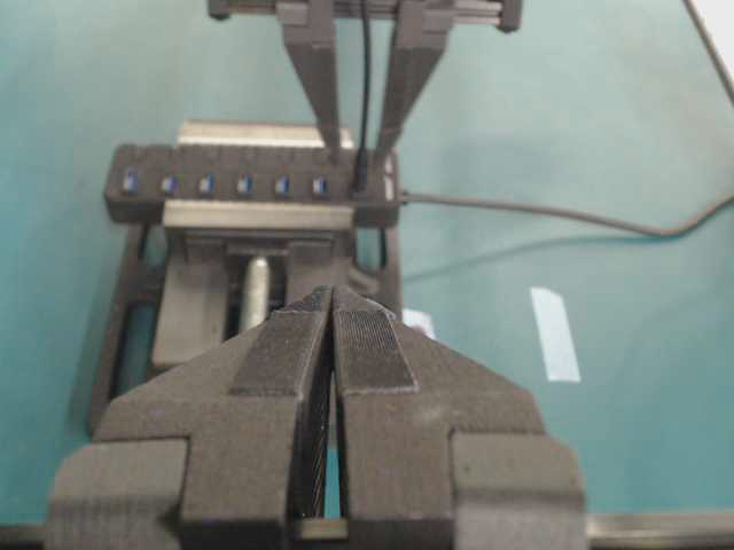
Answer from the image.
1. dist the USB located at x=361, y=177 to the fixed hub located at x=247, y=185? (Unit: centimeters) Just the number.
6.2
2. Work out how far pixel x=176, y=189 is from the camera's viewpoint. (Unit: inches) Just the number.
15.3
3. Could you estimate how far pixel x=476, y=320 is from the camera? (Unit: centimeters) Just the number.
40.6
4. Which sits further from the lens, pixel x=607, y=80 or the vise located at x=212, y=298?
pixel x=607, y=80
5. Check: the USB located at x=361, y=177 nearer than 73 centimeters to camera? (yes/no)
Yes
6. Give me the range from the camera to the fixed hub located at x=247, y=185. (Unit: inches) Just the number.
15.4
